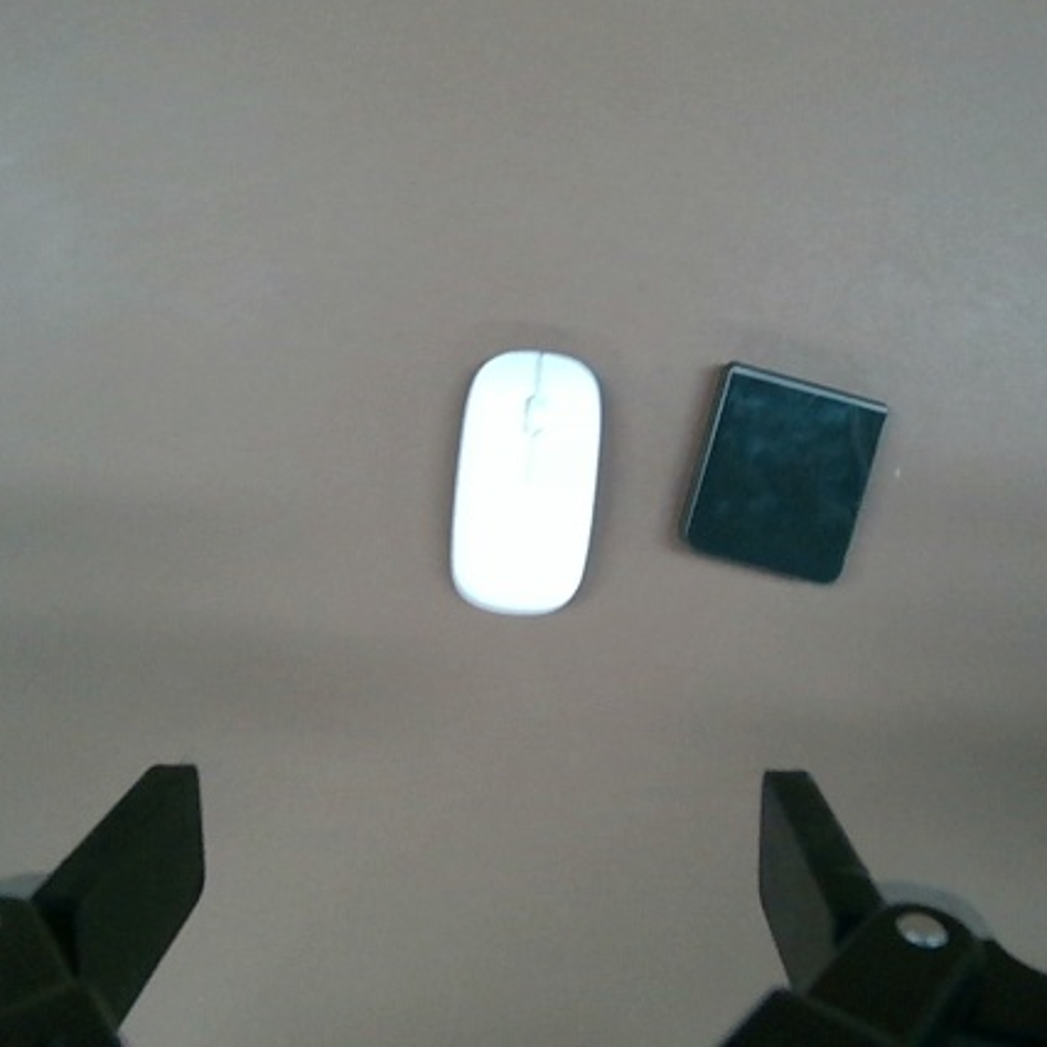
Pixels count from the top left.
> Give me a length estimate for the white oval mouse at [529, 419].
110 mm
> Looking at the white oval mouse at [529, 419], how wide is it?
57 mm
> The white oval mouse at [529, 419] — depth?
391 mm
